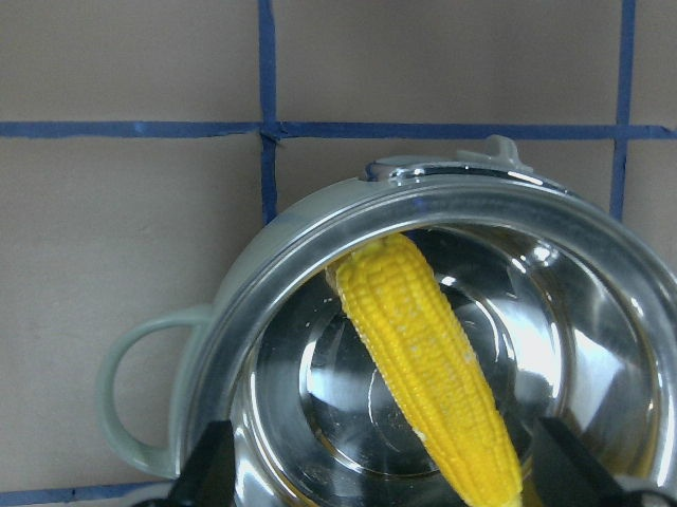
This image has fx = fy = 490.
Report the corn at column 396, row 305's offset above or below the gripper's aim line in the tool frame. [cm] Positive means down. -2.5
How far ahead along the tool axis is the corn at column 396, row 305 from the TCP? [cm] 8.0
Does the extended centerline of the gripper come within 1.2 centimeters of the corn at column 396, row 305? Nope.
